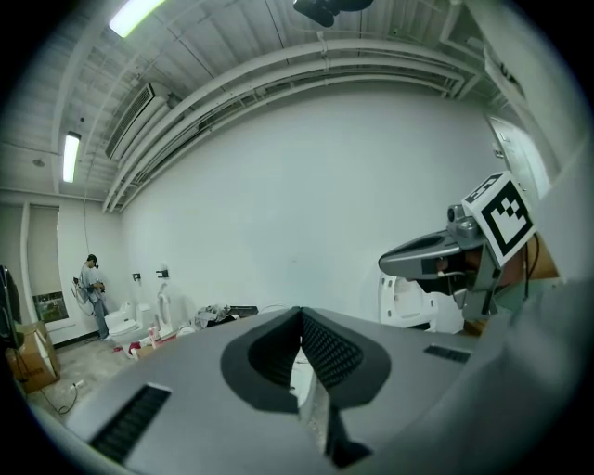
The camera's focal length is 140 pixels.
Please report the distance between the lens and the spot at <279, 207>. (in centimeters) 103.3 cm
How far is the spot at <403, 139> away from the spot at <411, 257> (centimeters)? 127.6 cm
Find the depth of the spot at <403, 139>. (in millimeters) 825 mm
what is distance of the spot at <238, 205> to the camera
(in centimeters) 111.4 cm
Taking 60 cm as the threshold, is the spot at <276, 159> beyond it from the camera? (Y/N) Y
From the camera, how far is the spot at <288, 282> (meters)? 1.014 m
